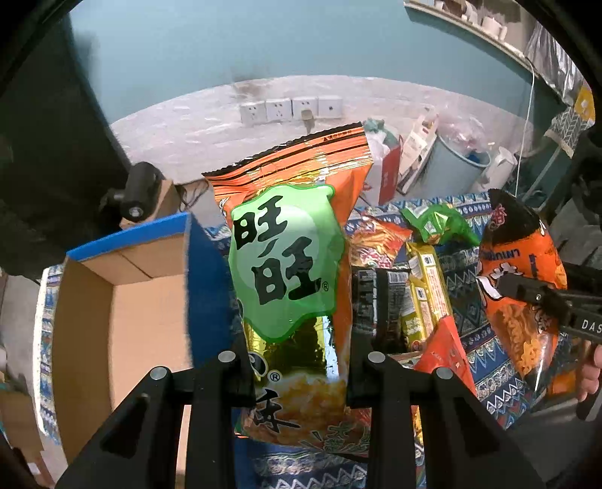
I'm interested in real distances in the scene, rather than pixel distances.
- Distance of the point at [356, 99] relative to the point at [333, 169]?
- Somewhere around 74.7cm.
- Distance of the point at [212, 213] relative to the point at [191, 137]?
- Somewhere around 30.5cm.
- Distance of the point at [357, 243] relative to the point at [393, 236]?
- Somewhere around 4.7cm.
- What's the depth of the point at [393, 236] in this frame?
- That's 26.7cm.
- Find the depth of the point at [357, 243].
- 28.5cm, roughly.
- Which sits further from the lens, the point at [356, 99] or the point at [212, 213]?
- That would be the point at [212, 213].
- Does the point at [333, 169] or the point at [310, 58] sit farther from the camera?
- The point at [310, 58] lies farther out.
